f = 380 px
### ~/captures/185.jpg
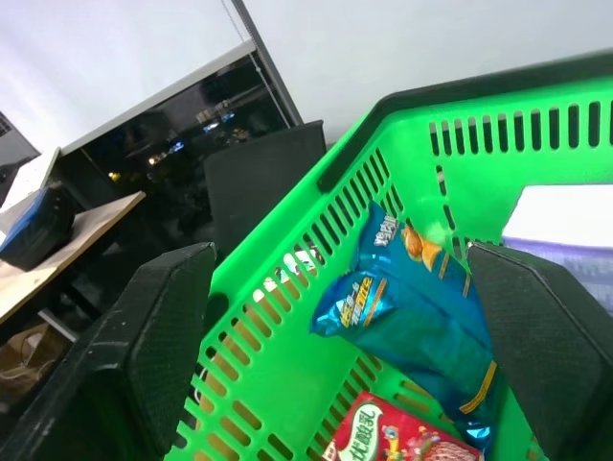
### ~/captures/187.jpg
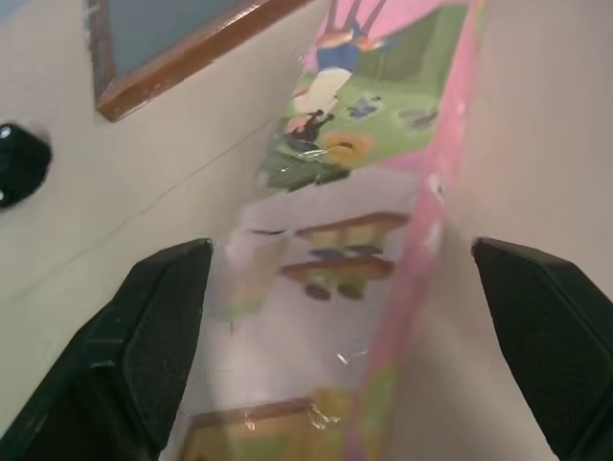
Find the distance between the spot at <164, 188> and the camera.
224 mm
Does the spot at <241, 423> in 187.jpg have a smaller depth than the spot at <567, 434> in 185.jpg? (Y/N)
N
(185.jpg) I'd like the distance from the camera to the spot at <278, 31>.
852 mm
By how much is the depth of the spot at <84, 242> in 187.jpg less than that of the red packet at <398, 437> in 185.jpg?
48 mm
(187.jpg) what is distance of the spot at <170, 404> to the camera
72 mm
